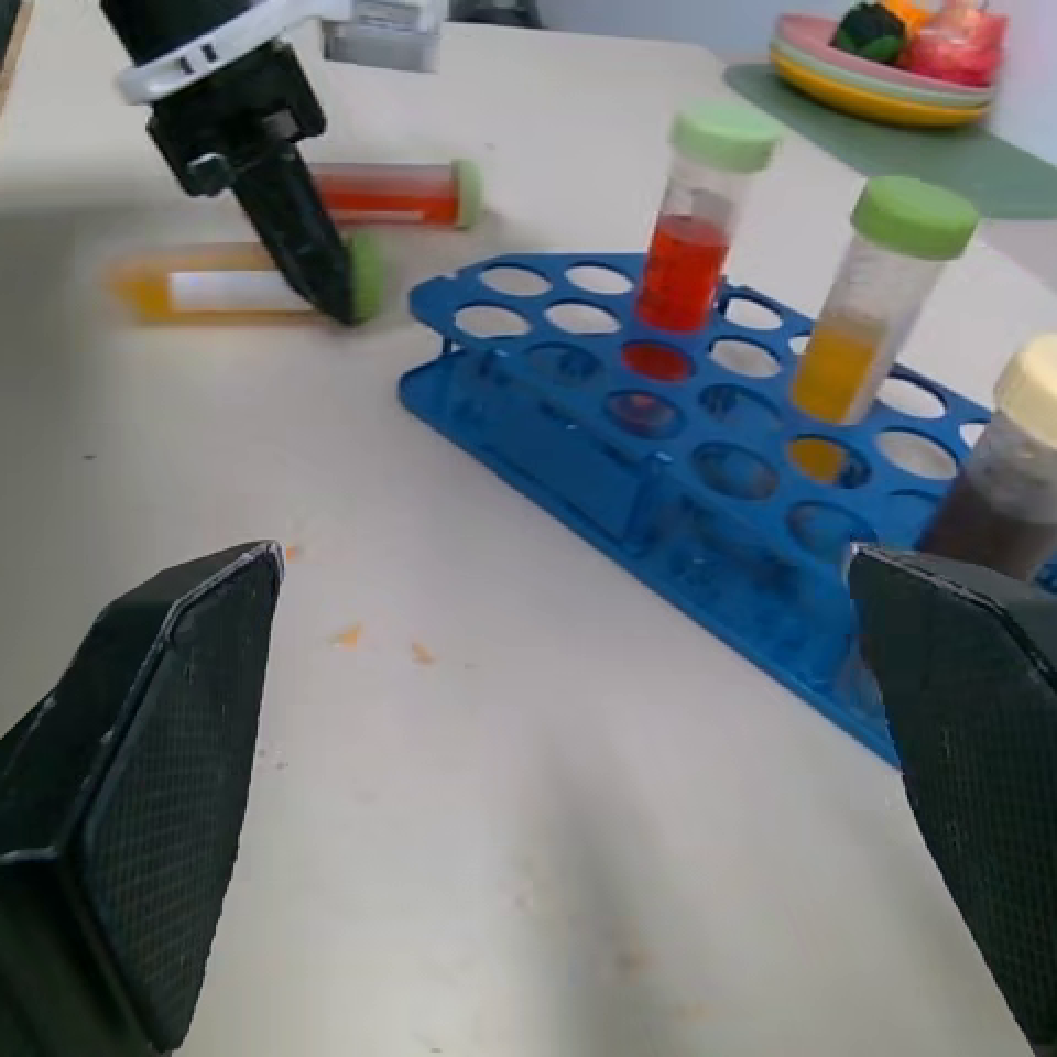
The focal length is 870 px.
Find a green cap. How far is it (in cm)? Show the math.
Position in the image: (917, 219)
Opposite edges: (860, 198), (970, 238)
Size in pixels = sqrt((970 - 860)**2 + (238 - 198)**2) = 117 px
Physical size ~ 3.4 cm
Depth = focal length * physical size / size in pixels = 870 * 3.4 / 117 = 25.3 cm
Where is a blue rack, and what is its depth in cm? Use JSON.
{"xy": [613, 419], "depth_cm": 28.2}
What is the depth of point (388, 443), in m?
0.320
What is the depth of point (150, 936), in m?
0.064
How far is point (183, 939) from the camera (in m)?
0.069
